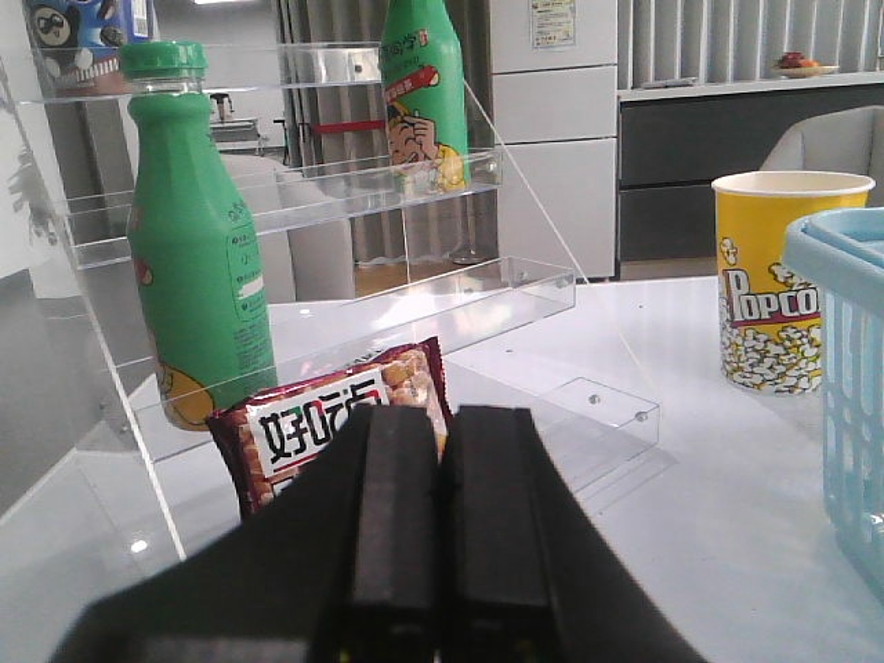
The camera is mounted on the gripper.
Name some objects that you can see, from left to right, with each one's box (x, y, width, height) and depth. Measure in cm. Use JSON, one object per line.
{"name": "green bottle", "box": [120, 41, 156, 389], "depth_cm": 35.0}
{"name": "brown snack package", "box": [207, 337, 245, 182], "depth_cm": 34.5}
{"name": "green bottle", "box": [380, 0, 88, 192], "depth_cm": 51.4}
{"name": "yellow paper cup", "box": [711, 171, 163, 223], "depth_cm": 56.7}
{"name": "beige chair", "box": [761, 106, 123, 101], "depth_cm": 159.0}
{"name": "light blue plastic basket", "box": [783, 209, 101, 390], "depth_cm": 31.9}

